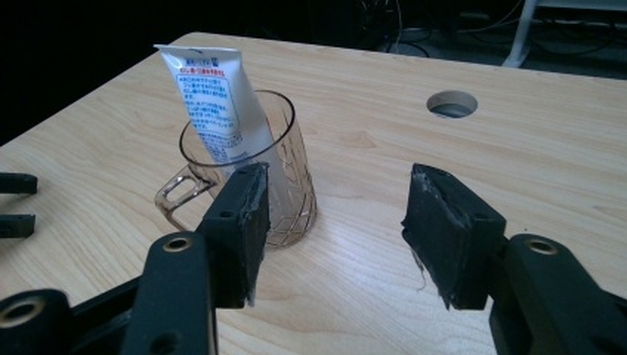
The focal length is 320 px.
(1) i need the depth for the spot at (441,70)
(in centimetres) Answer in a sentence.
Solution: The spot at (441,70) has a depth from the camera of 38.3 centimetres.
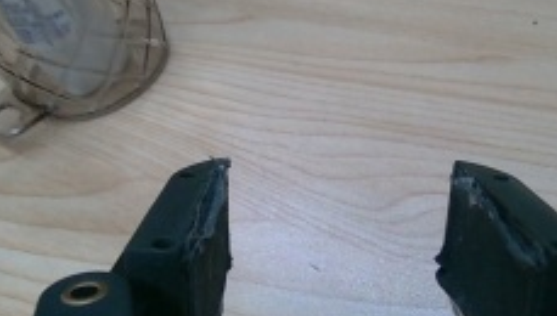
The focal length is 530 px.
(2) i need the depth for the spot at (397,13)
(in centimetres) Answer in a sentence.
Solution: The spot at (397,13) has a depth from the camera of 22.9 centimetres.
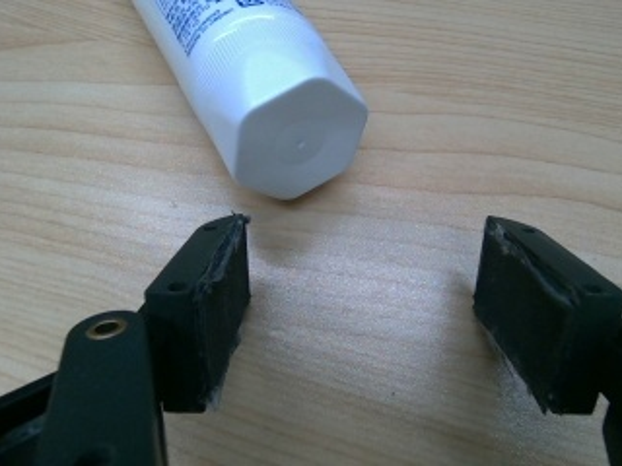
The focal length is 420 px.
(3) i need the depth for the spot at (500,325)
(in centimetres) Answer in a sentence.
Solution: The spot at (500,325) has a depth from the camera of 8.2 centimetres.
